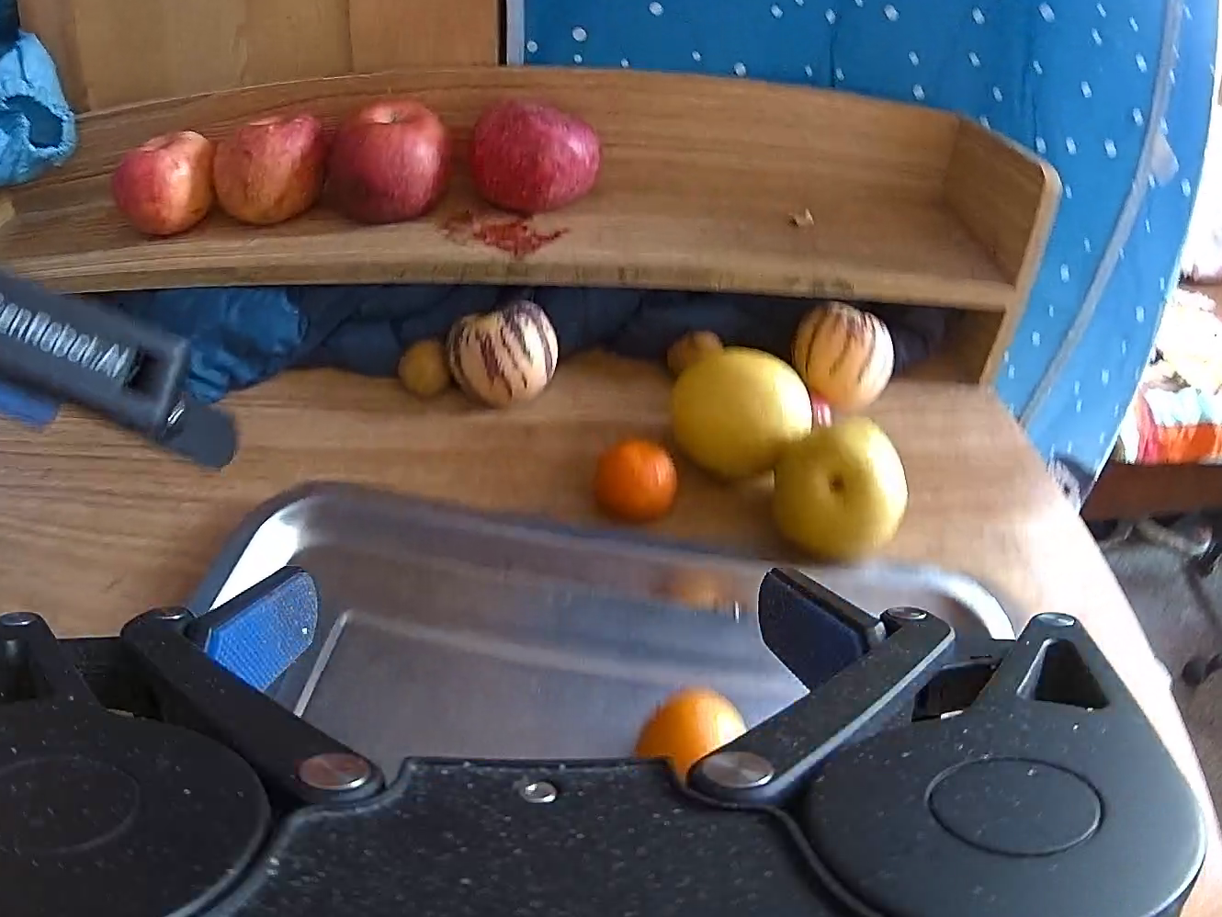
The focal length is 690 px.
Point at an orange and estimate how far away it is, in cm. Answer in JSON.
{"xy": [633, 472], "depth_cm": 26.8}
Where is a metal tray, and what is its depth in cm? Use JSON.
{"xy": [470, 634], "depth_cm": 23.3}
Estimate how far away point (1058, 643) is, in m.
0.07
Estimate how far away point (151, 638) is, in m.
0.08
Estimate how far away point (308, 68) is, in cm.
37.0
